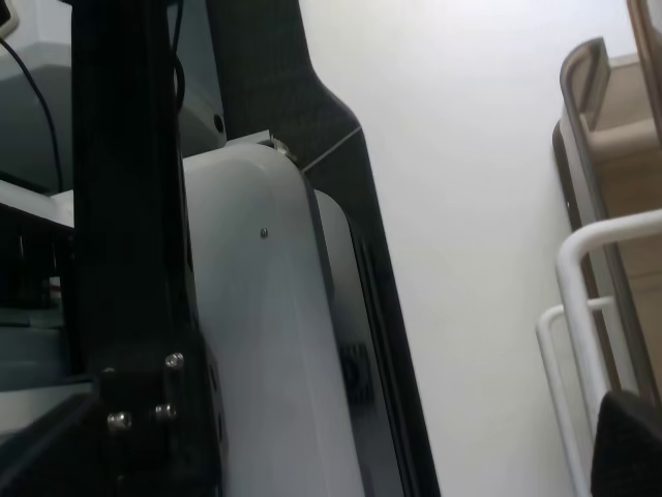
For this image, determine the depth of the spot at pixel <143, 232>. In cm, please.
40.2 cm.

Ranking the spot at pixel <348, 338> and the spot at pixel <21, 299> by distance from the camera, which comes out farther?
The spot at pixel <348, 338>.

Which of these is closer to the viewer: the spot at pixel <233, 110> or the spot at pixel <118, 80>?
The spot at pixel <118, 80>.

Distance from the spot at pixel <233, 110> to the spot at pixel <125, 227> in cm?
77.9 cm.

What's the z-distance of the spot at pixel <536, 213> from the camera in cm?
36.4 cm.

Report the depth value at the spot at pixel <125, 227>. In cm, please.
40.6 cm.

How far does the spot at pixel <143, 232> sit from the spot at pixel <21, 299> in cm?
11.0 cm.

